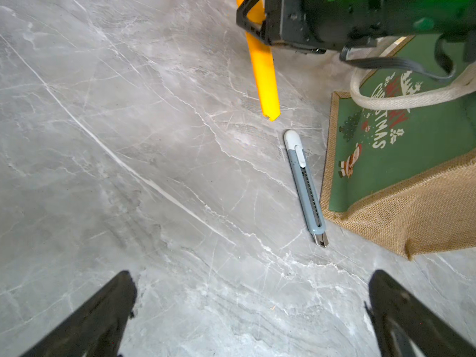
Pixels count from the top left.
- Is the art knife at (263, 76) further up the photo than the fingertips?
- yes
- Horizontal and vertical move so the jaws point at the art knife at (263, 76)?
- right 1.4 cm, up 4.2 cm
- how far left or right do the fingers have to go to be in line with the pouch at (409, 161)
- right 17.3 cm
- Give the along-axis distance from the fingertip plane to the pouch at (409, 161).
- around 16.3 cm
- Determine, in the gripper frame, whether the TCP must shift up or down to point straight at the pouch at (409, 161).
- down
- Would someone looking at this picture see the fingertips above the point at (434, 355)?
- yes
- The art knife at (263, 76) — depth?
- around 23.9 cm
